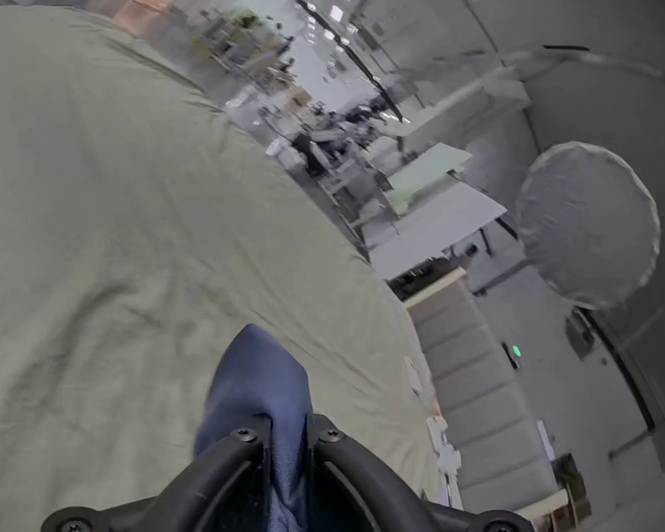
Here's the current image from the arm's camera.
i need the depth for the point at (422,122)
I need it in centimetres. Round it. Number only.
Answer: 554
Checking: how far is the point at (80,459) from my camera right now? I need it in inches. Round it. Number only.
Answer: 4
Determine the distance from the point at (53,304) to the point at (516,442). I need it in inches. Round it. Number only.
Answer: 48
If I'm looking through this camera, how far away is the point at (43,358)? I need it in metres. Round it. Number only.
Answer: 0.13
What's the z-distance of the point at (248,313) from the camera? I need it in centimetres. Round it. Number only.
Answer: 39
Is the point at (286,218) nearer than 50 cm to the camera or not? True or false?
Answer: false
